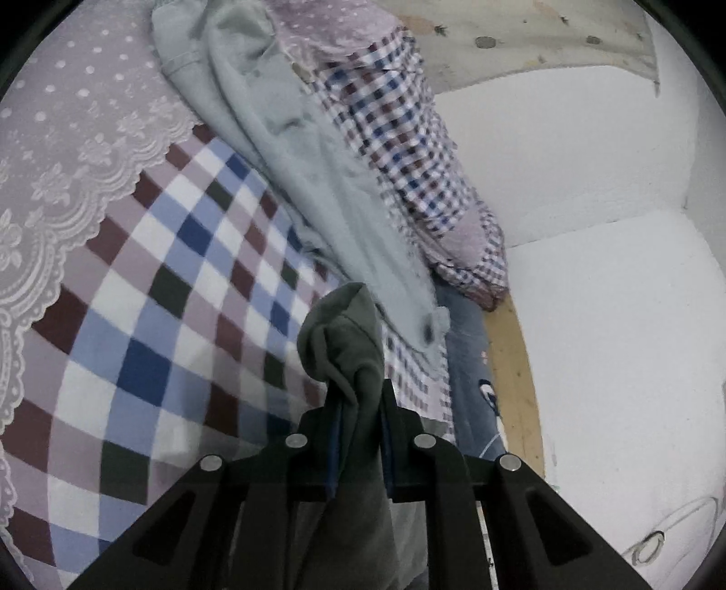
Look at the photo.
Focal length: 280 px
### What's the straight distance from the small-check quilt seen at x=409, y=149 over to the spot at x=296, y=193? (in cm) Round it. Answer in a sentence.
The distance of the small-check quilt seen at x=409, y=149 from the spot at x=296, y=193 is about 55 cm.

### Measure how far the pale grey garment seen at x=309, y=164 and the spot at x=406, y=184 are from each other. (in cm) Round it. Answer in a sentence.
The vector from the pale grey garment seen at x=309, y=164 to the spot at x=406, y=184 has a length of 55 cm.

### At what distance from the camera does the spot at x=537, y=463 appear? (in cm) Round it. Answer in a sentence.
The distance from the camera to the spot at x=537, y=463 comes out to 97 cm.

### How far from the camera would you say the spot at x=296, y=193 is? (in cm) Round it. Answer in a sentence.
In camera coordinates, the spot at x=296, y=193 has a depth of 26 cm.

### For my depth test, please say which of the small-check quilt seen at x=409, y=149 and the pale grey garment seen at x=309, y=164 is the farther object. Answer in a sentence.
Of the pair the small-check quilt seen at x=409, y=149 and the pale grey garment seen at x=309, y=164, the one farther out is the small-check quilt.

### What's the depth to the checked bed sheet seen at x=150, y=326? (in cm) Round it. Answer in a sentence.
The checked bed sheet seen at x=150, y=326 lies at roughly 11 cm from the camera.

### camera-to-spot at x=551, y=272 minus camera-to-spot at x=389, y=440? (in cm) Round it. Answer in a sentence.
From the camera, the spot at x=551, y=272 is more distant than the spot at x=389, y=440 by 132 cm.

